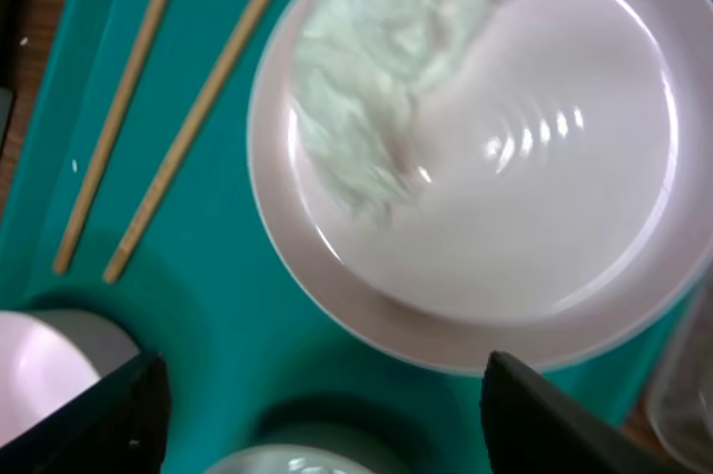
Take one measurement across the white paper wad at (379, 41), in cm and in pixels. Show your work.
Real size ≈ 6.3 cm
Edges: (316, 9), (450, 78)
Size in the image = √((450 - 316)² + (78 - 9)²) = 151 px
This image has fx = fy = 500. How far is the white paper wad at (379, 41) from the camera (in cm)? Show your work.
Depth = focal length · real size / size in the image = 500 · 6.3 / 151 = 20.9 cm
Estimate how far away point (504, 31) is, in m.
0.200
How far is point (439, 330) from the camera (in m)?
0.212
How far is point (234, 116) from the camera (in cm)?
24.1
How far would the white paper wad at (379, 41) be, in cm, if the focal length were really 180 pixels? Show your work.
Depth = focal length · real size / size in the image = 180 · 6.3 / 151 = 7.5 cm
